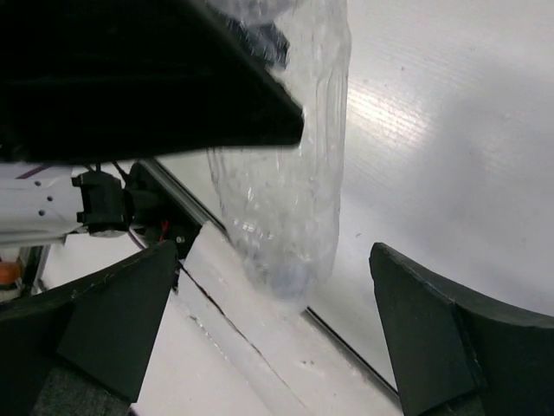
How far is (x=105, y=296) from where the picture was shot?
9.3 cm

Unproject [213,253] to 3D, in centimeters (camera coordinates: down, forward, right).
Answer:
(6.9, 49.2, -10.3)

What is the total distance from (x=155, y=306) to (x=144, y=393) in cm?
60.4

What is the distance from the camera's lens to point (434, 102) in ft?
1.065

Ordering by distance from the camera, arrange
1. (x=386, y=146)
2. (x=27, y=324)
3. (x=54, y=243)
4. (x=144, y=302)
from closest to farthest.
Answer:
1. (x=27, y=324)
2. (x=144, y=302)
3. (x=386, y=146)
4. (x=54, y=243)

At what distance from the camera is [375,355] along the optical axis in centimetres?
36.3

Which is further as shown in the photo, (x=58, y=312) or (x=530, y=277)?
(x=530, y=277)

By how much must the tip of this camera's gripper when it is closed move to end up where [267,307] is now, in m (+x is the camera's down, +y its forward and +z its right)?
(0.113, 0.291, -0.017)

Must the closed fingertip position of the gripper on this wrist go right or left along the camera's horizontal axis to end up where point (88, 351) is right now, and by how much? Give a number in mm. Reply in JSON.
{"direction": "left", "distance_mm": 44}

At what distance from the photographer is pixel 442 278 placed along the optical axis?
0.321ft

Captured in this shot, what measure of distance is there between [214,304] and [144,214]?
17.4 centimetres

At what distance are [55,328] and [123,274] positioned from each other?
31mm

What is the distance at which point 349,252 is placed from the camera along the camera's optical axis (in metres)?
0.378

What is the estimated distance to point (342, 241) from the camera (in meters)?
0.382

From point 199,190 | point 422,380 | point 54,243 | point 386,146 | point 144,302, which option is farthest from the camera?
point 54,243

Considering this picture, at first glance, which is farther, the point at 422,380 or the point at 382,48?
the point at 382,48

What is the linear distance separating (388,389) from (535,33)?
1.182 ft

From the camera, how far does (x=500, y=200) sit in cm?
29.4

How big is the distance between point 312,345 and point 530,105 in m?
0.328

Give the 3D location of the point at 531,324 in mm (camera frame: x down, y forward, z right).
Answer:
(21, 59, 43)

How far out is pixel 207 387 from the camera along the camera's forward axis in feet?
1.680

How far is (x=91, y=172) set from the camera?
0.446 metres

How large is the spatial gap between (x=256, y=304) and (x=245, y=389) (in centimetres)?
12.7

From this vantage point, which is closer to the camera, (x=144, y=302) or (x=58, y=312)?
(x=58, y=312)

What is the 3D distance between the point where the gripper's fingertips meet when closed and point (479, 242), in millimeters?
239

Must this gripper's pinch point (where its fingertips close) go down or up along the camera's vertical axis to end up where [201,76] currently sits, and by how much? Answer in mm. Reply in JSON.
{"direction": "up", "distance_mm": 54}

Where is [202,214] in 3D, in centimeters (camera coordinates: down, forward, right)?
(1.4, 51.0, -12.3)
